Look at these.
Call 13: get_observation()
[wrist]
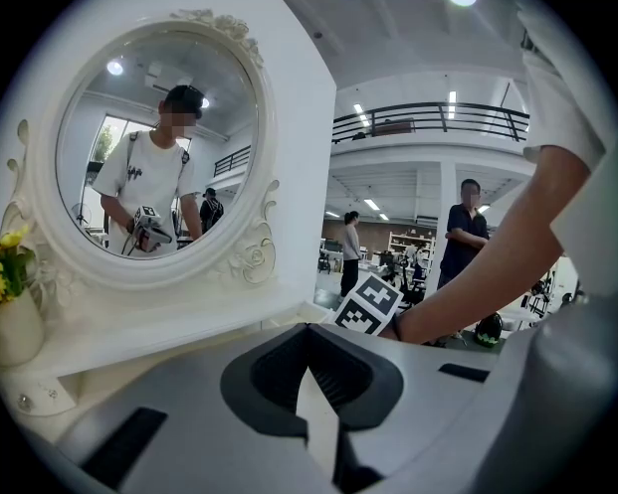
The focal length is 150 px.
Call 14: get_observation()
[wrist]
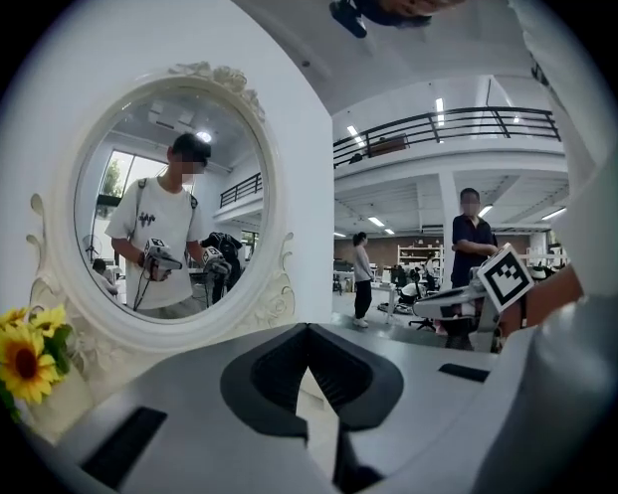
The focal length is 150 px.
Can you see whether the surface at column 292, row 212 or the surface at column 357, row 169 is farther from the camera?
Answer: The surface at column 357, row 169
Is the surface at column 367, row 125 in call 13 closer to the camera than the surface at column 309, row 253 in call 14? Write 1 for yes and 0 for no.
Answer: 0
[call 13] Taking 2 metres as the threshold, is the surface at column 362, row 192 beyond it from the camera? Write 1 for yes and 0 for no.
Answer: 1
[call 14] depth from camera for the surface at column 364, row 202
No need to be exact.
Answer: 3.6 metres
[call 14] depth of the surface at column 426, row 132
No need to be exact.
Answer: 1.9 metres
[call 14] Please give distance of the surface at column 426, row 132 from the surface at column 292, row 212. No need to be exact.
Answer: 3.3 metres
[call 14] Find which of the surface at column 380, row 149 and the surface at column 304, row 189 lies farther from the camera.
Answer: The surface at column 380, row 149
